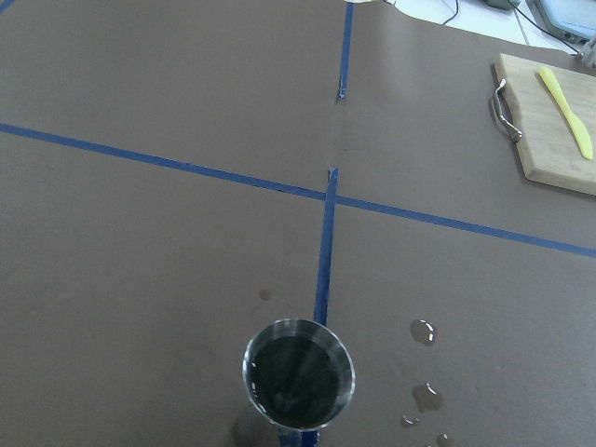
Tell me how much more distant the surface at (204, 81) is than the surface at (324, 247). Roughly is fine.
11 cm.
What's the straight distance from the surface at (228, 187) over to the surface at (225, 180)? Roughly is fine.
1 cm.
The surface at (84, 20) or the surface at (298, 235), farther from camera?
The surface at (84, 20).
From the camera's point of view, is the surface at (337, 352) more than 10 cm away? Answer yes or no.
Yes.
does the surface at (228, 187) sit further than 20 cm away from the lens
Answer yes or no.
Yes.
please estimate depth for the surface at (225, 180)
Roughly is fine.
40 cm.
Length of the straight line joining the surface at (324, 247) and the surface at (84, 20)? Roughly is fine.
41 cm.
